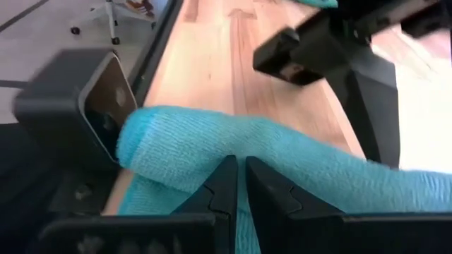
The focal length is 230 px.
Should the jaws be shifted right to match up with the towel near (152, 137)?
no
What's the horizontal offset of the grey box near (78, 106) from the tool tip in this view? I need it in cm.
left by 6.6 centimeters
